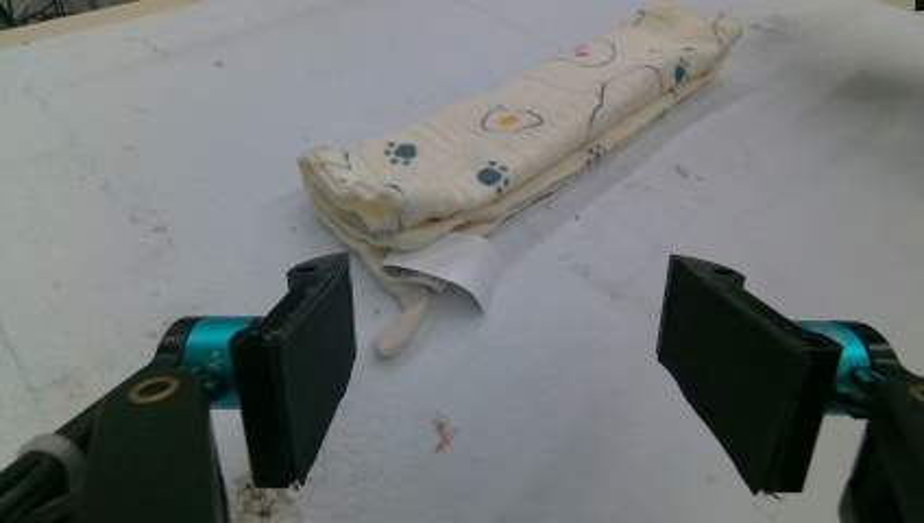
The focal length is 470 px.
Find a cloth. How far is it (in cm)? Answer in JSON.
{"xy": [513, 131], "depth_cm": 22.2}
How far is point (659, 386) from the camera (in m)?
0.172
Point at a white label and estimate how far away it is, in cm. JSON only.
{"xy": [463, 269], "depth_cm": 18.4}
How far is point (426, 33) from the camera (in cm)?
33.8
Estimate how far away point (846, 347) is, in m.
0.075
